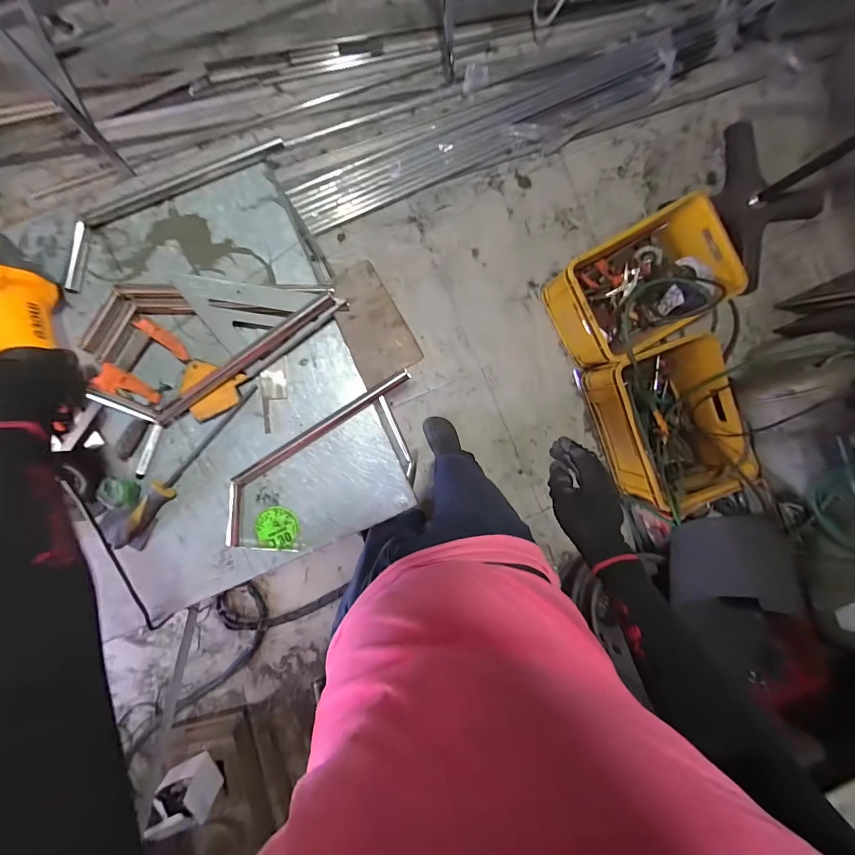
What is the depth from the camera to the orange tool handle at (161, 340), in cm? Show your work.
Opposite edges: (136, 318), (191, 359)
Real size parallel to the image plane ≈ 9.8 cm
Size in pixels = √((191 − 136)² + (359 − 318)²) = 69 px
Focal length ≈ 380 px
Distance from the camera = focal length × real size / size in pixels = 380 × 9.8 / 69 = 54.0 cm
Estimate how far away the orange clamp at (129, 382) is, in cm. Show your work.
Opposite edges: (97, 373), (159, 402)
Real size parallel to the image plane ≈ 9.6 cm
Size in pixels = √((159 − 97)² + (402 − 373)²) = 68 px
Distance from the camera = focal length × real size / size in pixels = 380 × 9.6 / 68 = 53.6 cm
